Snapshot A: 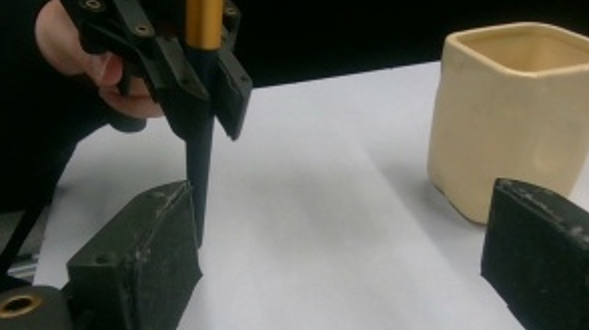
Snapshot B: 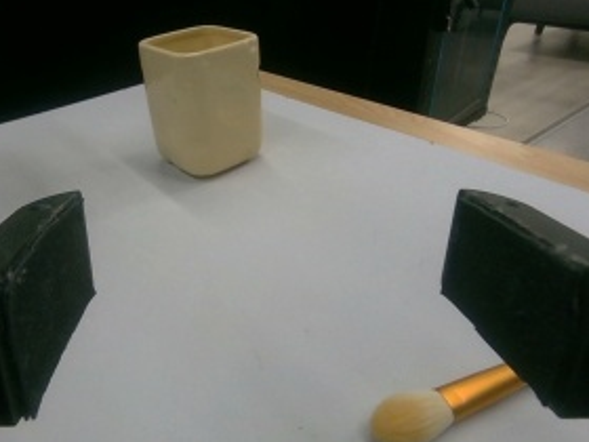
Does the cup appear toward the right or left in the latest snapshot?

left

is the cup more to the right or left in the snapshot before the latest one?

right

